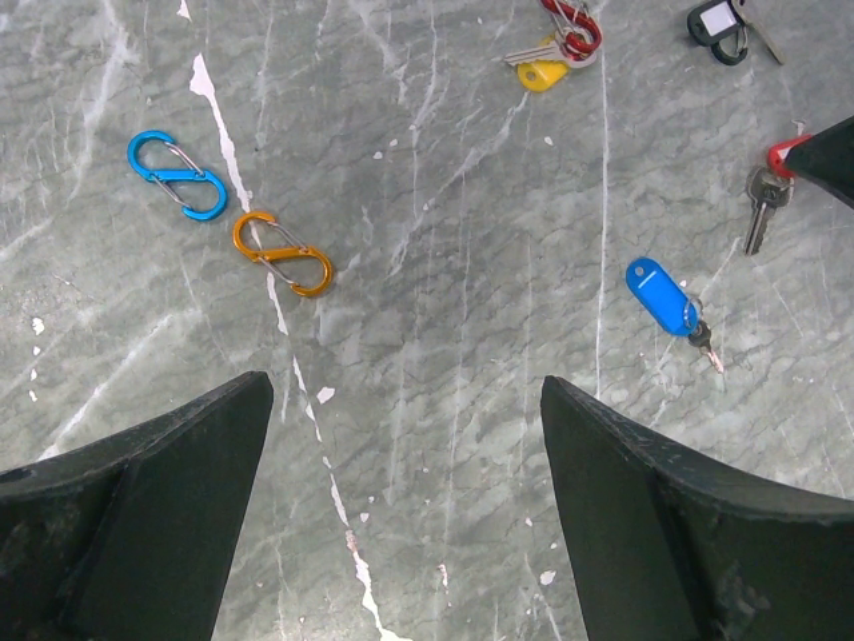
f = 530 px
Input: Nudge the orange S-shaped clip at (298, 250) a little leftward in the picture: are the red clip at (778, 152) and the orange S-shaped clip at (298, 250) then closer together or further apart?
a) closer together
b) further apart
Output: b)
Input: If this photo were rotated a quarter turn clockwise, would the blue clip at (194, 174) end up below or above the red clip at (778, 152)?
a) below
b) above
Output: b)
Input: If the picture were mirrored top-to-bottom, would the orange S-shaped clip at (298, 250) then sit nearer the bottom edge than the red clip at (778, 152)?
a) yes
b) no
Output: b)
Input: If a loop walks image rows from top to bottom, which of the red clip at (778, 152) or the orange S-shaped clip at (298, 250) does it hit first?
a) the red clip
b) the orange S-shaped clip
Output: a)
